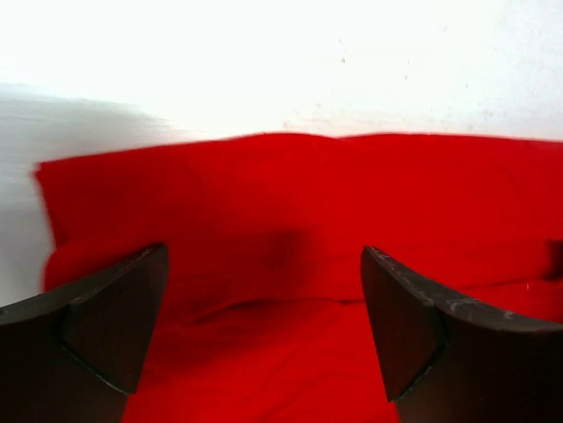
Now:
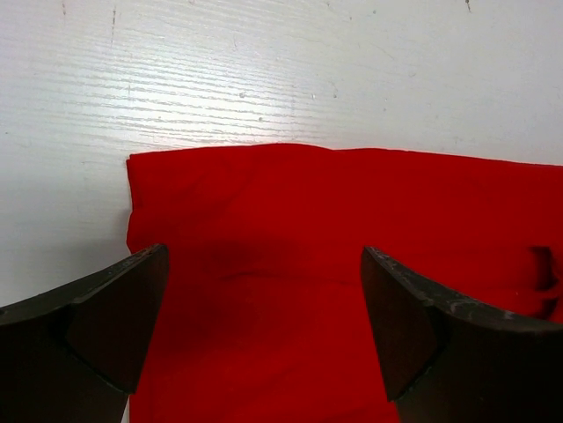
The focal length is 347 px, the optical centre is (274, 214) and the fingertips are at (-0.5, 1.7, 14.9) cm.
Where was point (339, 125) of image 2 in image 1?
[347, 102]
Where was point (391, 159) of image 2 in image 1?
[408, 144]
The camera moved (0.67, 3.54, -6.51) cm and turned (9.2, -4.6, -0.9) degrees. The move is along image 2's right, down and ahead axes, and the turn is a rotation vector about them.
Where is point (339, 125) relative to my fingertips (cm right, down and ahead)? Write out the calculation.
In image 1: (347, 102)
Lens distortion: small
Without the rotation = (347, 102) rotated by (-9.2, 4.6, 0.9) degrees = (375, 161)
Disparity in x = 375 - 339 = 36 px
Pixels from centre = 375 - 274 = 101 px
Depth = (focal length * move right - pixels from centre * move ahead) / disparity = (347 * 0.67 - 101 * (-6.51)) / 36 = (232.49 - (-657.51)) / 36 = 890 / 36 = 24.7 cm
Right of the camera = (x - centre x) * depth / focal length = (339 - 274) * 24.7 / 347 = 4.6 cm
Down from the camera = (y - centre y) * depth / focal length = (125 - 214) * 24.7 / 347 = -6.3 cm
From the fingertips = (right, down, depth) - fingertips = (4.6, -6.3, 24.7) - (-0.5, 1.7, 14.9) = (5.1, -8.0, 9.8) cm
Would closing now pinch that exact spot? no
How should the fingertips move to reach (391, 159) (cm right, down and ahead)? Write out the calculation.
In image 1: (408, 144)
Lens distortion: small
Without the rotation = (408, 144) rotated by (-9.2, 4.6, 0.9) degrees = (439, 202)
Disparity in x = 439 - 391 = 48 px
Pixels from centre = 439 - 274 = 165 px
Depth = (focal length * move right - pixels from centre * move ahead) / disparity = (347 * 0.67 - 165 * (-6.51)) / 48 = (232.49 - (-1074.15)) / 48 = 1306.64 / 48 = 27.2 cm
Right of the camera = (x - centre x) * depth / focal length = (391 - 274) * 27.2 / 347 = 9.2 cm
Down from the camera = (y - centre y) * depth / focal length = (159 - 214) * 27.2 / 347 = -4.3 cm
From the fingertips = (right, down, depth) - fingertips = (9.2, -4.3, 27.2) - (-0.5, 1.7, 14.9) = (9.7, -6.0, 12.3) cm
Would closing now pinch that exact spot? no
